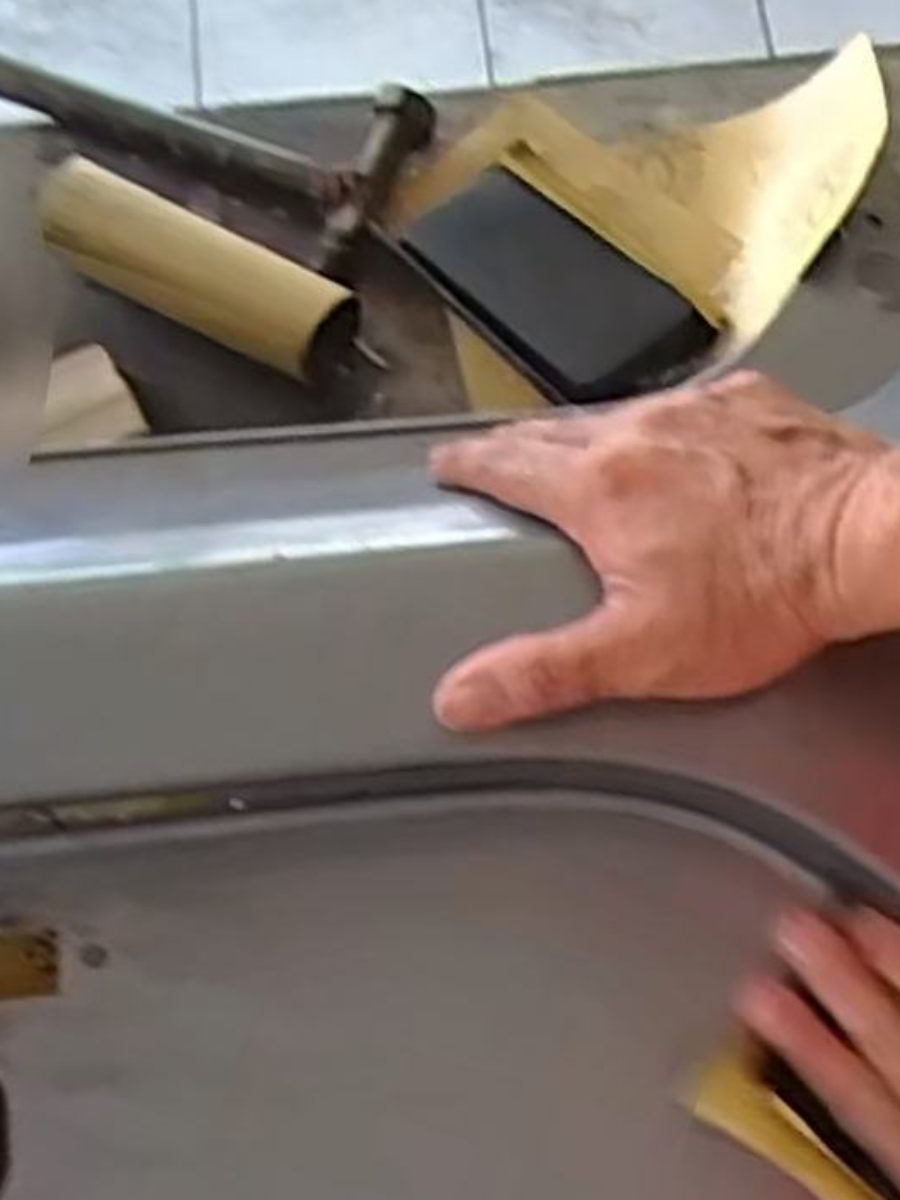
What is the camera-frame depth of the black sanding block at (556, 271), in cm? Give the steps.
Edges: (460, 192), (672, 385)
Actual size across the view ≈ 12.9 cm
Size in the image = sqrt((672 - 460)^2 + (385 - 192)^2) = 287 px
Focal length ≈ 1350 px
Depth = focal length * actual size / size in the image = 1350 * 12.9 / 287 = 60.7 cm
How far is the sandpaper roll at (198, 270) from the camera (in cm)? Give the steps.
Edges: (37, 197), (349, 350)
Actual size across the view ≈ 15.3 cm
Size in the image = sqrt((349 - 37)^2 + (350 - 197)^2) = 347 px
Depth = focal length * actual size / size in the image = 1350 * 15.3 / 347 = 59.5 cm
